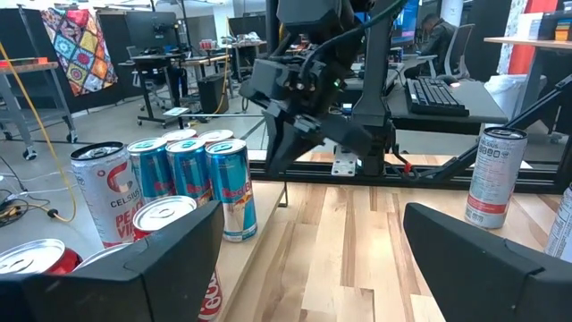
Left/right direction to push the slim blue can @ (x=227, y=153) to the red can @ (x=42, y=256): left.
Vertical direction in the photo, the red can @ (x=42, y=256) to the slim blue can @ (x=227, y=153): up.
depth from camera, the slim blue can @ (x=227, y=153) vs the red can @ (x=42, y=256): farther
